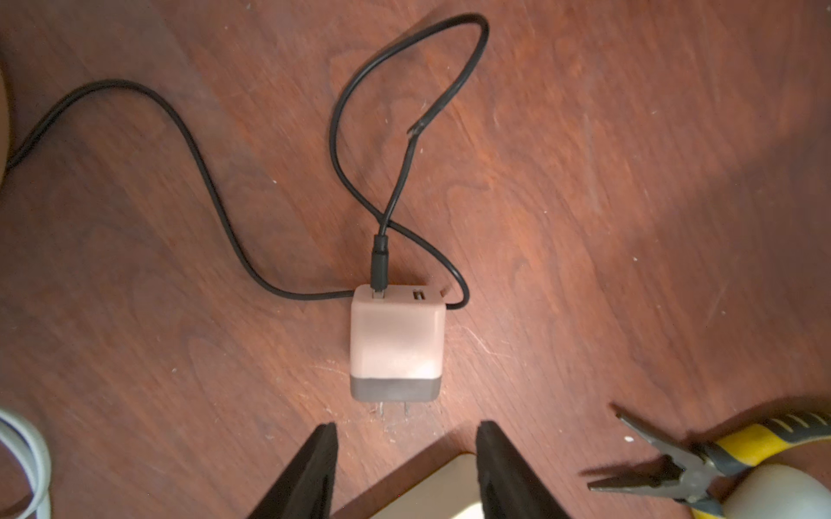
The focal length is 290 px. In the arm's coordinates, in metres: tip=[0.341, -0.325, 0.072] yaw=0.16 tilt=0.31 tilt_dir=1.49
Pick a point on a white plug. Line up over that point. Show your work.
White plug: pixel (396, 336)
Going straight down, the gripper lands at: (404, 373)
Gap right in the picture ≈ -0.003 m
Gap up in the picture ≈ 0.017 m
Picture right, in the arm's axes = (cos(yaw), sin(yaw)) = (cos(0.16), sin(0.16)) = (0.987, 0.159)
Picture up, in the arm's axes = (-sin(yaw), cos(yaw)) = (-0.159, 0.987)
Move = gap right × picture right + gap up × picture up = -0.003 × (0.987, 0.159) + 0.017 × (-0.159, 0.987) = (-0.006, 0.016) m
New position = tip + move = (0.341, -0.325) + (-0.006, 0.016) = (0.335, -0.309) m
Length of the move = √((-0.006)² + 0.016²) = 0.017 m
Lined up before the move (within 0.02 m)? 0.017 < 0.02, so yes
